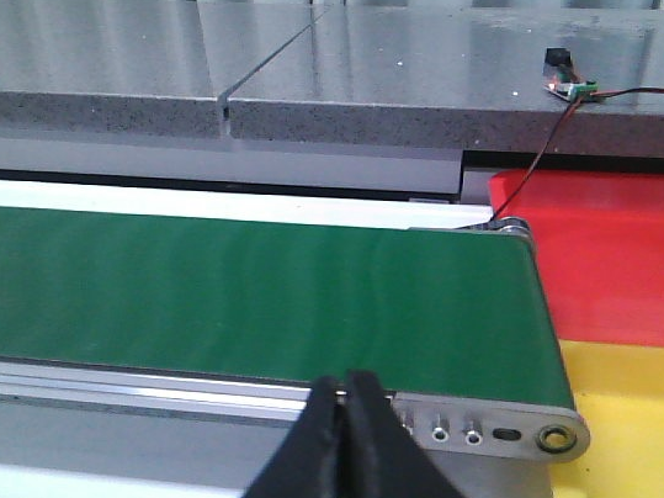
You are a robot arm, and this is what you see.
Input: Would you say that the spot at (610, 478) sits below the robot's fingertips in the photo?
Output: yes
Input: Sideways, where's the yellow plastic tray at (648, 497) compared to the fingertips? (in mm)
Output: right: 143
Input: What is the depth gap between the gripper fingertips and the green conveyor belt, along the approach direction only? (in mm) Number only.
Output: 181
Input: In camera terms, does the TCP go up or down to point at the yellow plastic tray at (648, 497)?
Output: down
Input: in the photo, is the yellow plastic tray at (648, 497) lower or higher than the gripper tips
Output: lower
